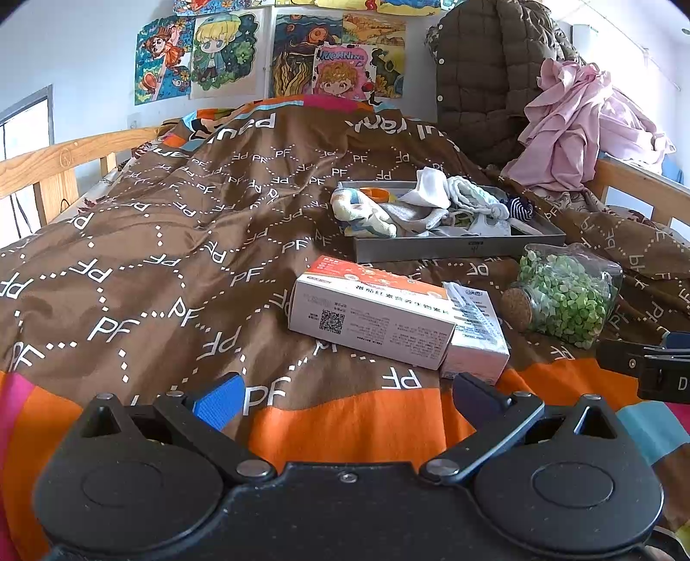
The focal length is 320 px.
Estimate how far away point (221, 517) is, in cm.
4.4
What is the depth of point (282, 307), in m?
0.26
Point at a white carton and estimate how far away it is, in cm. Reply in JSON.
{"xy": [343, 302], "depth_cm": 24.4}
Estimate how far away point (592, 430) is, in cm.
7.0
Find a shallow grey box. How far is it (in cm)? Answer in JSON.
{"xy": [370, 250], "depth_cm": 41.4}
